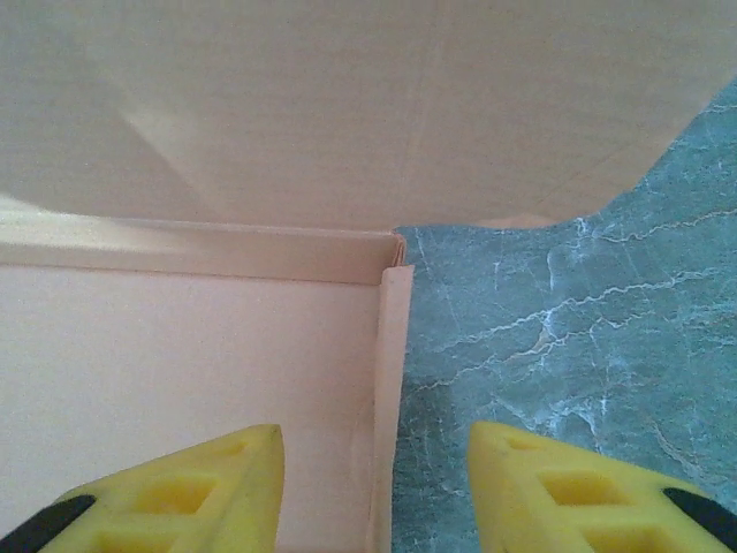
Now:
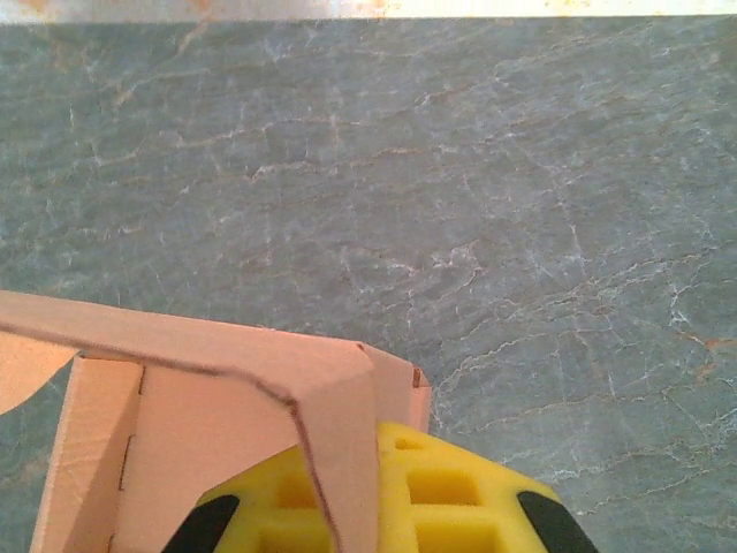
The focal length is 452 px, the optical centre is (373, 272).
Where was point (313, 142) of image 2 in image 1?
out of view
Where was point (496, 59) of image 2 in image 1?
out of view
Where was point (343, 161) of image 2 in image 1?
out of view
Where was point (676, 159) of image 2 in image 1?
out of view
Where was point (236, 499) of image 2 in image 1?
on the gripper
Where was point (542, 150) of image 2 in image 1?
out of view
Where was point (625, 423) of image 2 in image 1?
out of view
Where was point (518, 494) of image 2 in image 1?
on the gripper
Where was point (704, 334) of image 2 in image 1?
out of view
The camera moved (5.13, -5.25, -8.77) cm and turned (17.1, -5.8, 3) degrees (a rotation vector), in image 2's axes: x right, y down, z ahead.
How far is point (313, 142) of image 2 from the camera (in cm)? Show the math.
In image 1: out of view, so can't triangulate
Depth by eye ≈ 31.1 cm
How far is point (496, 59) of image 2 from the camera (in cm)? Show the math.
In image 1: out of view, so can't triangulate
Depth by eye ≈ 33.3 cm
